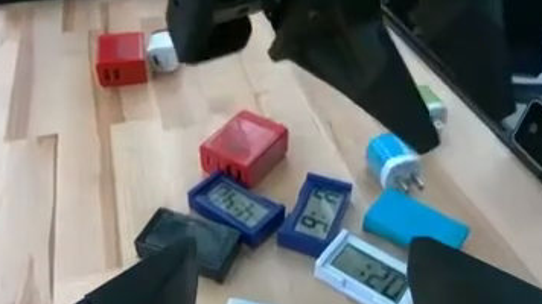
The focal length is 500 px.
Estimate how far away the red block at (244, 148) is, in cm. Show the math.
Actual size ≈ 4.9 cm
Edges: (223, 127), (268, 173)
Size in pixels = √((268 − 223)² + (173 − 127)²) = 64 px
Depth = focal length × actual size / size in pixels = 500 × 4.9 / 64 = 38.3 cm
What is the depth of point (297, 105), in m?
0.45
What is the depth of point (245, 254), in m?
0.33
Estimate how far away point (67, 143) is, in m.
0.41
